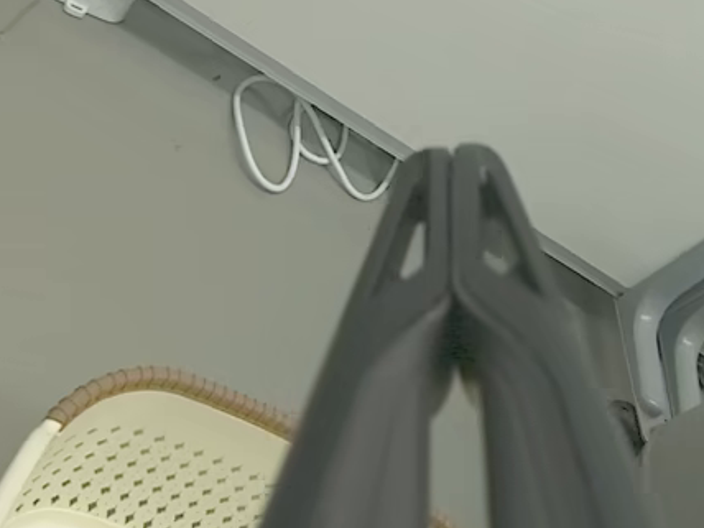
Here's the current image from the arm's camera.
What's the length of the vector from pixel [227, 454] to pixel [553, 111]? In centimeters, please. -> 46.9 cm
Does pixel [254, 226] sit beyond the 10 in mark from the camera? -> Yes
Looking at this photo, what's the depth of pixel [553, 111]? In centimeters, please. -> 78.3 cm
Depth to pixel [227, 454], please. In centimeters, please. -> 50.3 cm
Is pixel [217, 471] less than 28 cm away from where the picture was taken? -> No
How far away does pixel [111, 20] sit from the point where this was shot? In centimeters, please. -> 79.6 cm
